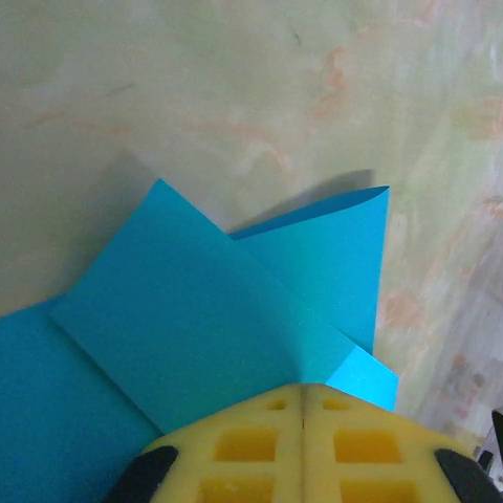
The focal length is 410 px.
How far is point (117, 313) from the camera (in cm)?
5.4
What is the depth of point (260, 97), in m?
0.068
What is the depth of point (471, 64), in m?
0.140
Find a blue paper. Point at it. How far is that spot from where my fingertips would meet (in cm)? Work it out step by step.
Where the fingertips would meet: pixel (303, 380), depth ≈ 9.5 cm
Blue paper: pixel (186, 320), depth ≈ 6.2 cm
Ahead = object depth − fingertip depth = 6.2 − 9.5 = -3.3 cm
Right of the fingertips ≈ -1.8 cm
Down from the fingertips ≈ -1.9 cm
Total distance = √(ahead² + right² + down²) = √((-3.3)² + (-1.8)² + (-1.9)²) = 4.2 cm
